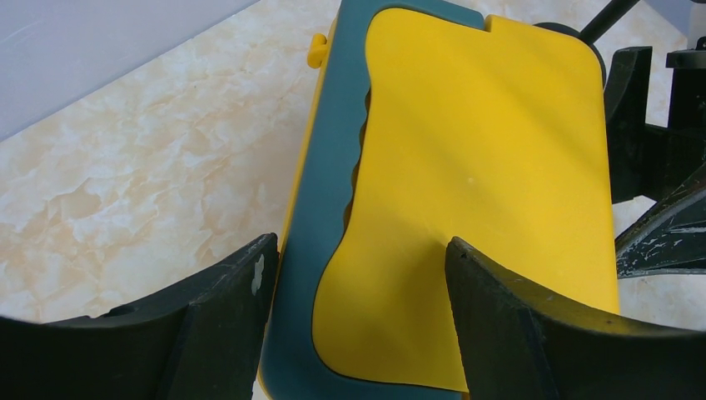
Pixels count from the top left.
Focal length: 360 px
> What's the approach-axis offset to the yellow lid located at <483, 167> from the fingertips?
The yellow lid located at <483, 167>: 1.4 inches.
> left or right of the gripper, the yellow lid located at <483, 167>?
right
